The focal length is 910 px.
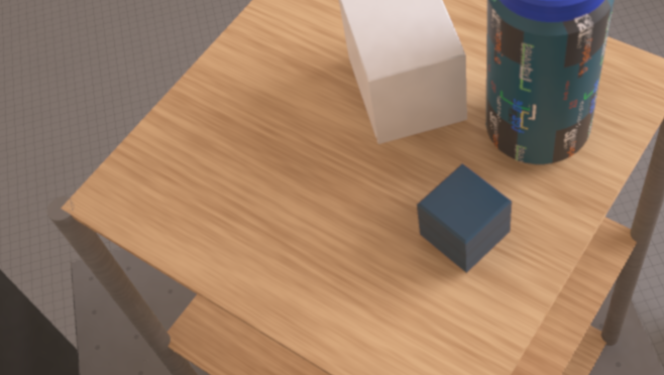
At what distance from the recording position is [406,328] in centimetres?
50.9

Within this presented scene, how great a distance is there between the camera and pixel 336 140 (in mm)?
584

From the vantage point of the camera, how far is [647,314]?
182.3 centimetres

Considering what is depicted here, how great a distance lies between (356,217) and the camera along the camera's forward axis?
55.1 cm

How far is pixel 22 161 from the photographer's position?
2.249 m

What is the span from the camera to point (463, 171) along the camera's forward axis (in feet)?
1.686

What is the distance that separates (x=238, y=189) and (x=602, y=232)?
0.346 metres

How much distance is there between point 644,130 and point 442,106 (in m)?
0.126

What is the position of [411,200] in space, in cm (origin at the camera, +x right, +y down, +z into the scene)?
(4.8, 0.8, 55.3)

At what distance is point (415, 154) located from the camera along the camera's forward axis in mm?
570

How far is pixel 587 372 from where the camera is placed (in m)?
0.921

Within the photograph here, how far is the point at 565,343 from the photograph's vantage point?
0.716 meters

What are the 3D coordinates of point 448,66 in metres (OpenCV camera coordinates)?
(0.068, -0.071, 0.530)

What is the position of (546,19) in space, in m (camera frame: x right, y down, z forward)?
(0.105, -0.083, 0.444)

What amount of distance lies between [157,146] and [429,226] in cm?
19.6

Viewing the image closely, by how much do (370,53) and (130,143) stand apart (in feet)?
0.584
